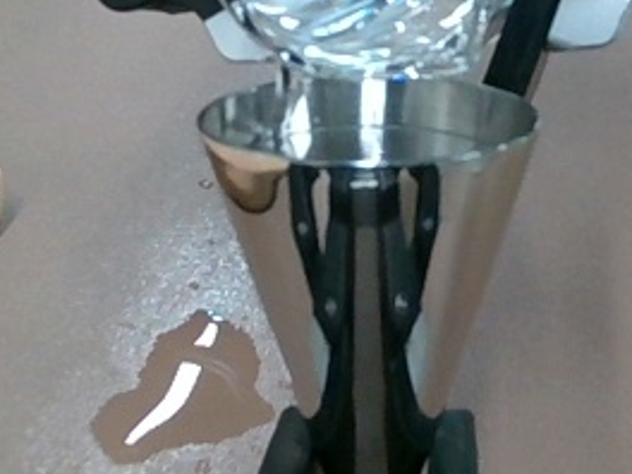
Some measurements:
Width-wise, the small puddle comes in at 0.042 metres.
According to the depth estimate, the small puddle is 0.239 metres from the camera.
